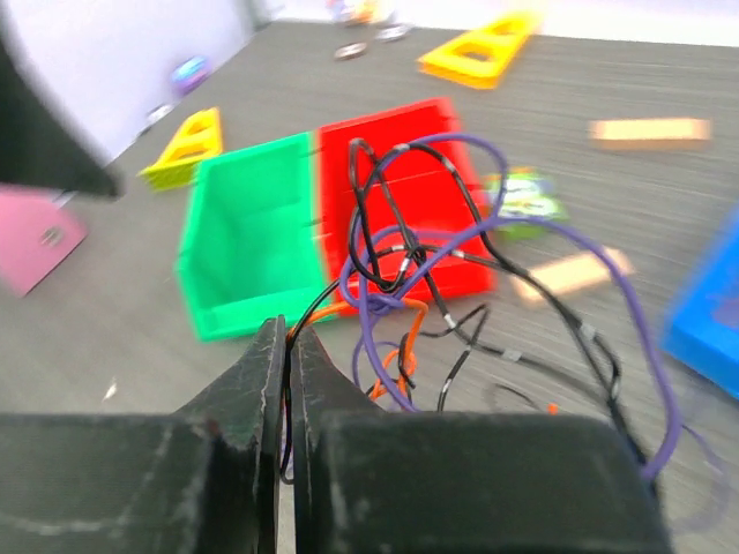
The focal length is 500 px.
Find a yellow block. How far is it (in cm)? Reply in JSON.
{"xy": [194, 147], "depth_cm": 65.4}
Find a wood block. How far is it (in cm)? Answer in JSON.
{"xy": [577, 271], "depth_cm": 36.8}
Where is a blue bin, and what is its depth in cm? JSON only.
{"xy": [724, 334], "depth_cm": 27.1}
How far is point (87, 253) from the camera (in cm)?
60.3
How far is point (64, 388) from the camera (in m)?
0.48
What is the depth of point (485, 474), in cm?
3.2
